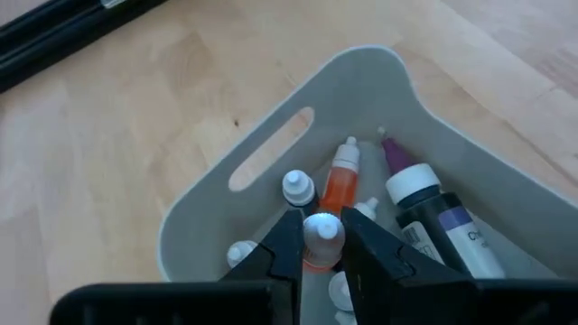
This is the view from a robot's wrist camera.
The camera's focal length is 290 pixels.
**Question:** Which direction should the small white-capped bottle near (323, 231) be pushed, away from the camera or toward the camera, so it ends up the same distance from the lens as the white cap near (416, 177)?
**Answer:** Away from the camera

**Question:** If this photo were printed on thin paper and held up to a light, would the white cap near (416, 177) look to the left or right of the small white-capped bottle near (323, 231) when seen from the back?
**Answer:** Left

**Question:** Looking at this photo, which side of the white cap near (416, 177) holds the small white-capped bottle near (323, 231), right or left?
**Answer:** Left

